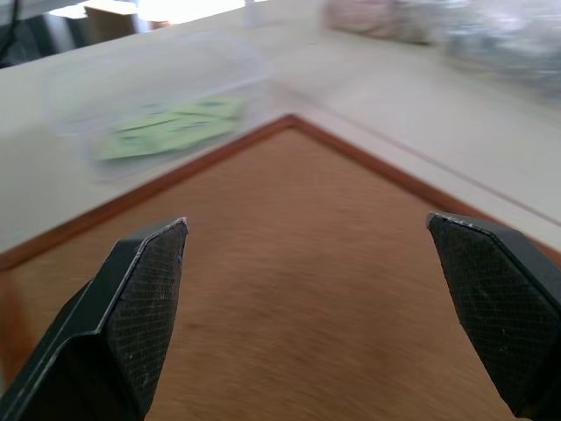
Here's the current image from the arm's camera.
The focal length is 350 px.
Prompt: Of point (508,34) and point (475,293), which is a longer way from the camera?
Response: point (508,34)

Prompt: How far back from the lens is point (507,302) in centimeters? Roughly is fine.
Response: 7

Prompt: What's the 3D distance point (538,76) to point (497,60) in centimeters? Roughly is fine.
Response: 5

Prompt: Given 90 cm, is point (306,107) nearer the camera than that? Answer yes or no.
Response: yes

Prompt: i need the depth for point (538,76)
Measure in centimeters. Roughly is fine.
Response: 38

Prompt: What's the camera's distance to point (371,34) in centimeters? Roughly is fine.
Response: 53

